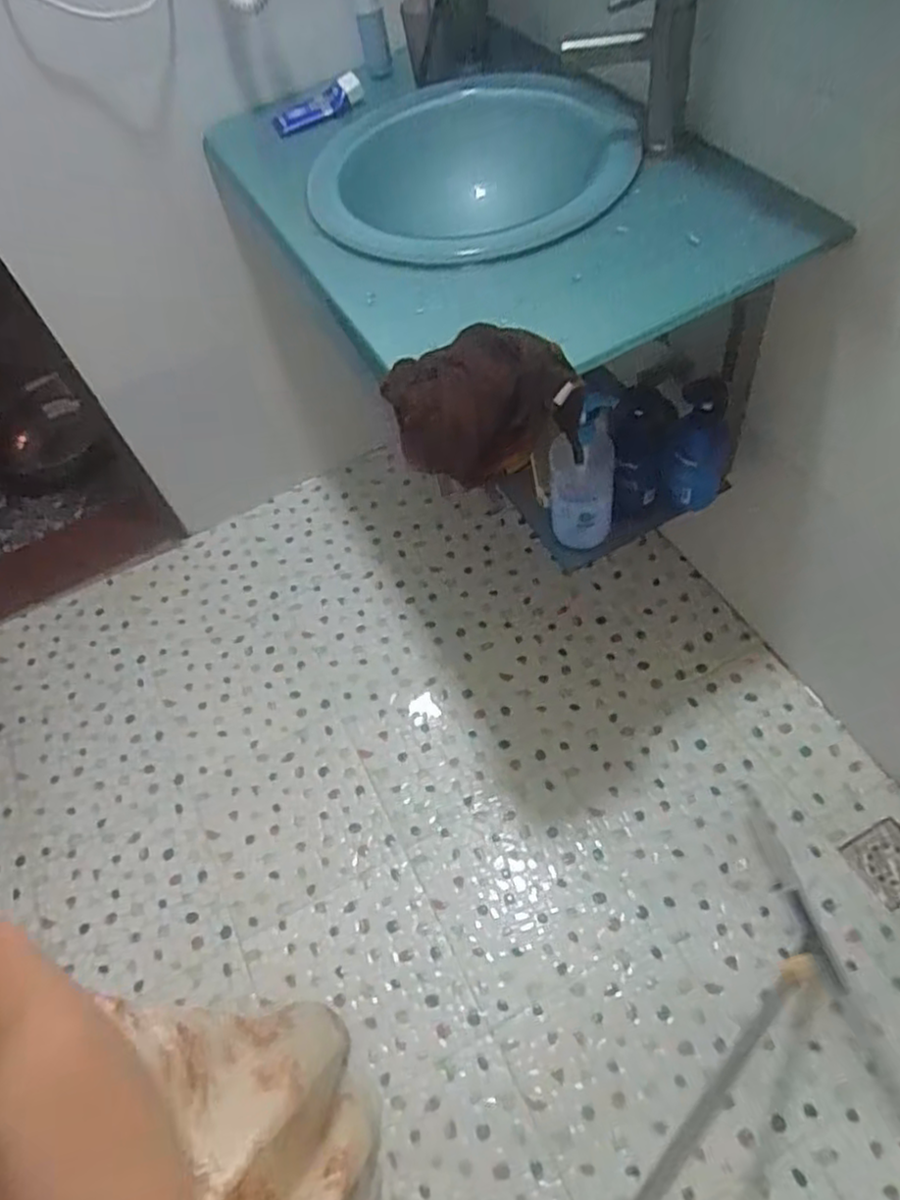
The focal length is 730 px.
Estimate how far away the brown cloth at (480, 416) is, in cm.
74.8
